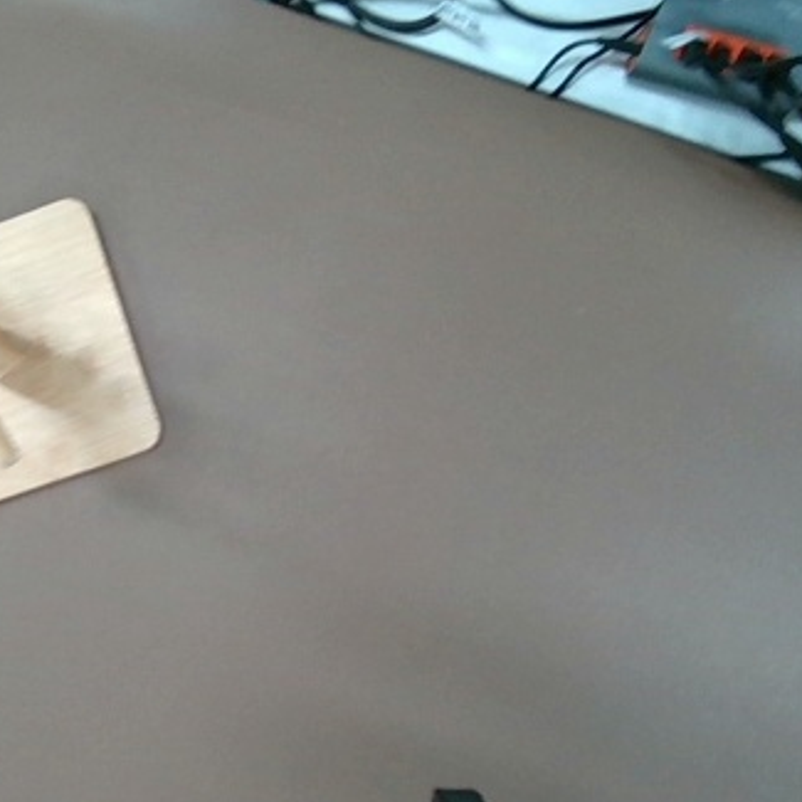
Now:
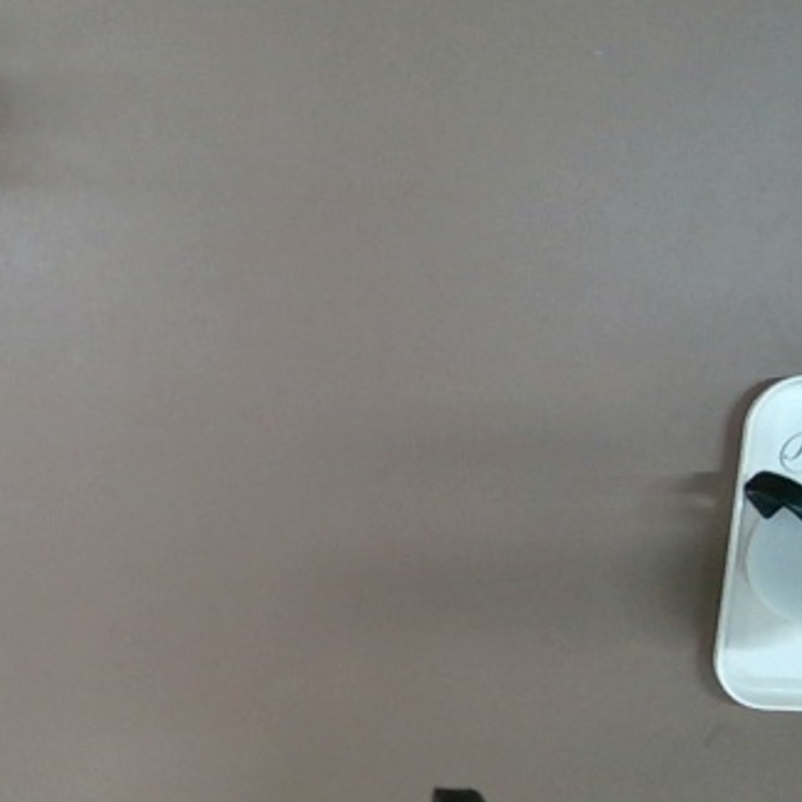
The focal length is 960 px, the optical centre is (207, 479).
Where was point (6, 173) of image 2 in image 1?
[156, 497]
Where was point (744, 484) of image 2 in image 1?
out of view
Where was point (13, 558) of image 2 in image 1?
out of view
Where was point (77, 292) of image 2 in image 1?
[180, 638]
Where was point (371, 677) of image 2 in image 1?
out of view
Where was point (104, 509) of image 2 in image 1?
out of view
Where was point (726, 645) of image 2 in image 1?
out of view
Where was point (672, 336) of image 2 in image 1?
out of view
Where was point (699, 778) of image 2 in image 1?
out of view
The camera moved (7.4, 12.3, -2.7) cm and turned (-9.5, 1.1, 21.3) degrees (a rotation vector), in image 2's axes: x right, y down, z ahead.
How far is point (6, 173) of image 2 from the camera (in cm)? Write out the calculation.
Same point in image 1: (156, 497)
Lens distortion: small
With the camera's turn undone = (156, 497) rotated by (9.5, -1.1, -21.3) degrees = (118, 361)
Shift in y = 361 - 173 = 188 px
Pixels from centre = 361 - 479 = -118 px
Depth = (focal length * move down - pixels from centre * move ahead) / shift = (960 * 12.3 - (-118) * (-2.7)) / 188 = (11808 - 318.6) / 188 = 11489.4 / 188 = 61.1 cm
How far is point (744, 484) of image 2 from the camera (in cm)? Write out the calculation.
Same point in image 1: out of view, so can't triangulate
Depth ~ 59.4 cm
